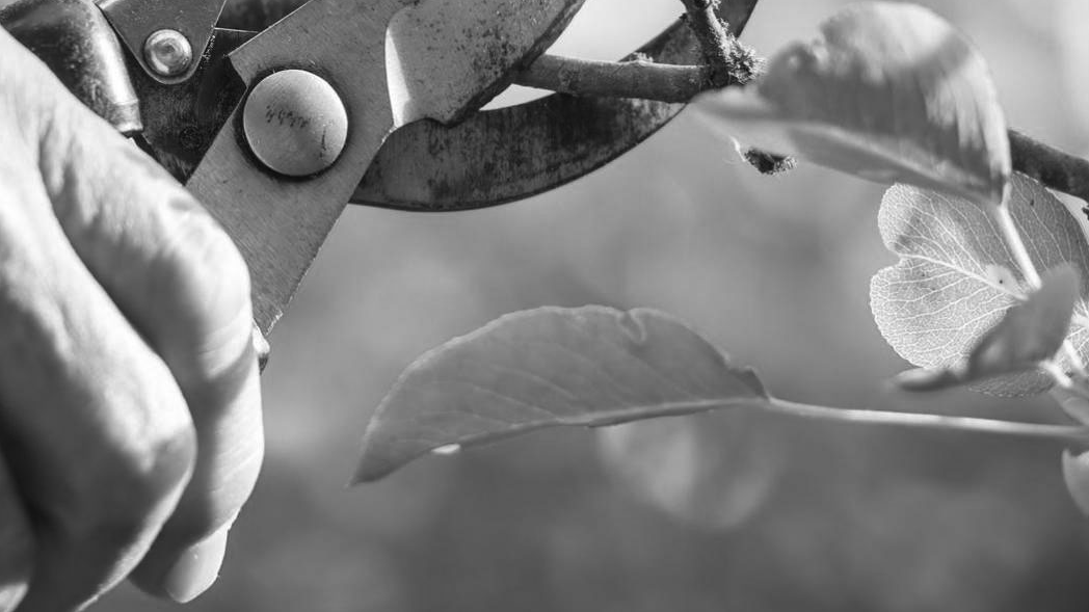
How long is the leaf at column 548, row 380 from one end to the other (millimetres)? Just the number.

49

Give the depth of the curved steel blade at column 420, row 41 relative to the camera. Use millimetres. Just the number.

472

the pruning shears at column 267, row 173 vs the leaf at column 548, row 380, which is further away

pruning shears

